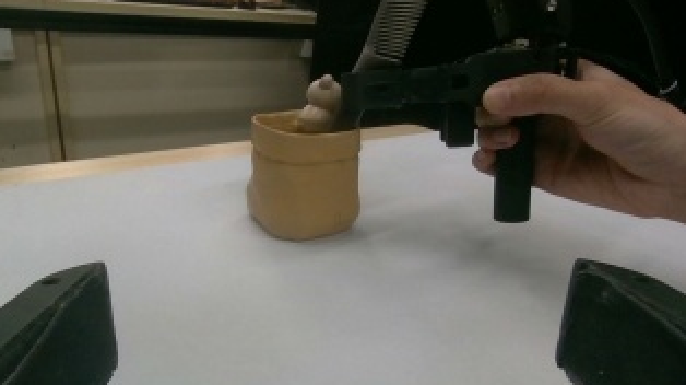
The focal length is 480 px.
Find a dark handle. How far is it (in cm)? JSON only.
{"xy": [514, 167], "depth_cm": 30.9}
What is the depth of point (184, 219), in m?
0.352
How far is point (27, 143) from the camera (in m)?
1.365
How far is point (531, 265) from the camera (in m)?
0.342
